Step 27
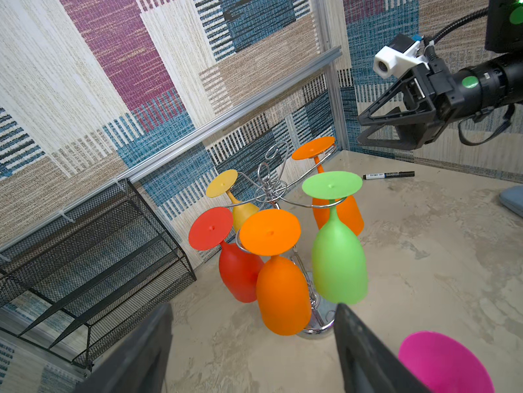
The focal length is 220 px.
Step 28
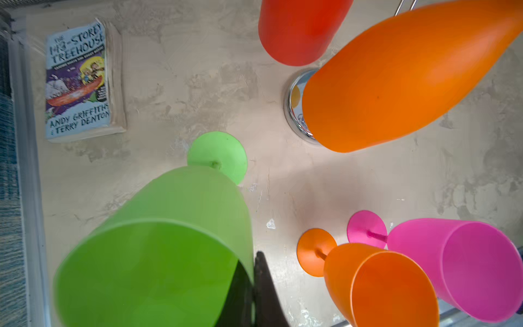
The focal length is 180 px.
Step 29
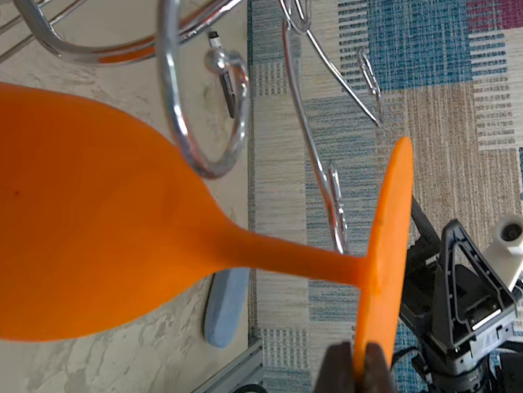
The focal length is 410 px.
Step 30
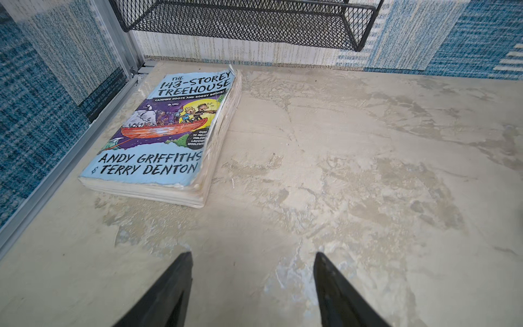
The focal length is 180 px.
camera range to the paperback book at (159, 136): 205 millimeters.
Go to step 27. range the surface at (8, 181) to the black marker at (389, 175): 998 millimeters.
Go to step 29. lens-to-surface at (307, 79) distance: 823 millimeters.
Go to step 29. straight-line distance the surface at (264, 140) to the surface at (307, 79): 148 millimeters.
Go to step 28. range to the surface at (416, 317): 176 millimeters.
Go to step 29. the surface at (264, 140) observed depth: 871 millimeters.
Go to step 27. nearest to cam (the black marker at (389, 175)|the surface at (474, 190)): The surface at (474, 190).
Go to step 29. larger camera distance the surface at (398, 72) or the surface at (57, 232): The surface at (398, 72).
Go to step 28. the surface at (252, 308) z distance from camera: 63 millimeters.
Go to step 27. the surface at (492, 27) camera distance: 257 millimeters.
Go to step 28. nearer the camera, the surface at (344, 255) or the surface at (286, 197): The surface at (344, 255).
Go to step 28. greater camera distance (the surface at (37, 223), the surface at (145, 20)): The surface at (145, 20).
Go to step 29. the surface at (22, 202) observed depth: 115 millimeters.
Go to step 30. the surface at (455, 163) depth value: 229 millimeters.
